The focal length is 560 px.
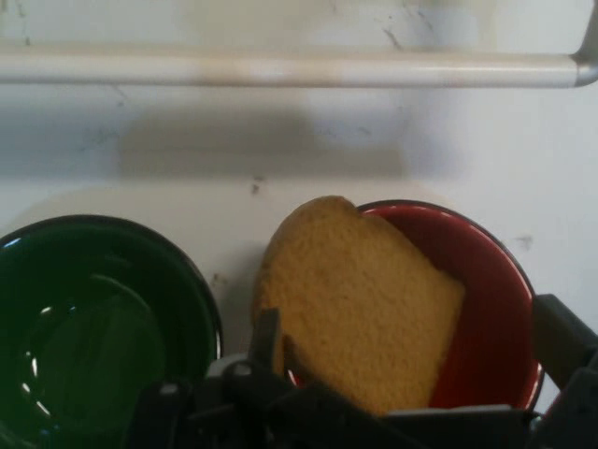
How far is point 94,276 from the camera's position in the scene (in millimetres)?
353

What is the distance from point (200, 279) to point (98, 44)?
219 mm

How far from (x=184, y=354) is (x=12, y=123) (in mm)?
206

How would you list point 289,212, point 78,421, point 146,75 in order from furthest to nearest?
point 289,212
point 78,421
point 146,75

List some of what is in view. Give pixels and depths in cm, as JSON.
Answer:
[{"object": "bread slice", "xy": [359, 304], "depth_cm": 31.8}, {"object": "green bowl", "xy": [103, 326], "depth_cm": 35.8}]

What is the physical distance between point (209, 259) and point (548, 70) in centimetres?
23.7

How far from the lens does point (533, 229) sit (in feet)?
1.364

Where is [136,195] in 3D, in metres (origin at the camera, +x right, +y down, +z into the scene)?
(-0.113, -0.020, 0.394)

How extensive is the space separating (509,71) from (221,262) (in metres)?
0.213

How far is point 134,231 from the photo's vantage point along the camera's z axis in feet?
1.072

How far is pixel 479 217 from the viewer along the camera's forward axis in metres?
0.415

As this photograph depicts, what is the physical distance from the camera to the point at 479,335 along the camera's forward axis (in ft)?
1.172

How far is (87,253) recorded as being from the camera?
33.9 cm

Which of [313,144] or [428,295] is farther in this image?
[313,144]

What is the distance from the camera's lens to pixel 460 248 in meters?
0.351

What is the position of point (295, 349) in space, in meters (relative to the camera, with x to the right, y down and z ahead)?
(-0.002, 0.066, 0.297)

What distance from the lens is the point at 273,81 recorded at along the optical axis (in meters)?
0.299

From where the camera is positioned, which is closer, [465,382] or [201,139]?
[465,382]
